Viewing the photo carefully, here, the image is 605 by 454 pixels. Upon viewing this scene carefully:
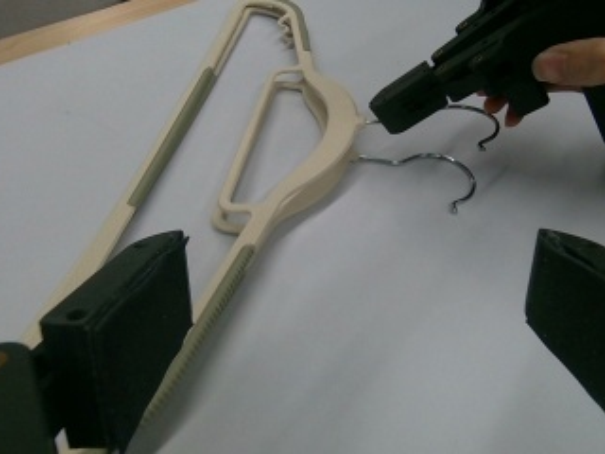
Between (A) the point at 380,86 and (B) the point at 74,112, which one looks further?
(A) the point at 380,86

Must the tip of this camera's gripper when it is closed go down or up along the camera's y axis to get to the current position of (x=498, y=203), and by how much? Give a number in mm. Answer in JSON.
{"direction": "up", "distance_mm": 22}

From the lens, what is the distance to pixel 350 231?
0.753 ft

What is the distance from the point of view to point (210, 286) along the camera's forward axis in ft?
0.66

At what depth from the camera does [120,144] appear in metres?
0.28

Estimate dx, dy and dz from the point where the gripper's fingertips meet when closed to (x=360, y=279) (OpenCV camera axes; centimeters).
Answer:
(1.6, 1.9, 9.6)

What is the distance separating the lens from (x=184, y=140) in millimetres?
279

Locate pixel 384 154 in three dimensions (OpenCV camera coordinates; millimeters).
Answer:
(55, -49, 273)

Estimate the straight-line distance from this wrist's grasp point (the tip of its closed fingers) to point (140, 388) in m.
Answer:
0.06

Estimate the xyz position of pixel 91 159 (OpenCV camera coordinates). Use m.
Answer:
(-0.134, -0.043, 0.265)

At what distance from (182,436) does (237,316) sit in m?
0.05

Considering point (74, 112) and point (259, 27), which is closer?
point (74, 112)

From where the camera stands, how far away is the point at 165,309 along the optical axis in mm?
83

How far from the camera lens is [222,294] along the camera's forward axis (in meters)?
0.20

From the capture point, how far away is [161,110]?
0.30 m

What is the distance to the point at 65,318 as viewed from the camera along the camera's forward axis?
0.06 metres

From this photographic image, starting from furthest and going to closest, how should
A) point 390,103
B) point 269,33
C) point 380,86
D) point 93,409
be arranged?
point 269,33 → point 380,86 → point 390,103 → point 93,409

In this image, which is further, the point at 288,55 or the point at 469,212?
the point at 288,55

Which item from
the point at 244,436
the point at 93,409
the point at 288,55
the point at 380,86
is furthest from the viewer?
the point at 288,55

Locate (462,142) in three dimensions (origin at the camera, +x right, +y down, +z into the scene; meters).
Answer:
(0.112, -0.059, 0.283)

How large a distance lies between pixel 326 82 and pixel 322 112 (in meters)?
0.03

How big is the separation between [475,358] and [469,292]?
0.116ft

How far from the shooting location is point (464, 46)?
223 millimetres

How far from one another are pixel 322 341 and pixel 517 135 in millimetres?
214

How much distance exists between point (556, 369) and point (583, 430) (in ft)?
0.08

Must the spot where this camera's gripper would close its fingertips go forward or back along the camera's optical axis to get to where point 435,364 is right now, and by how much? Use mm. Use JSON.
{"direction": "forward", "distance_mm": 67}

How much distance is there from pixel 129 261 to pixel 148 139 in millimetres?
222
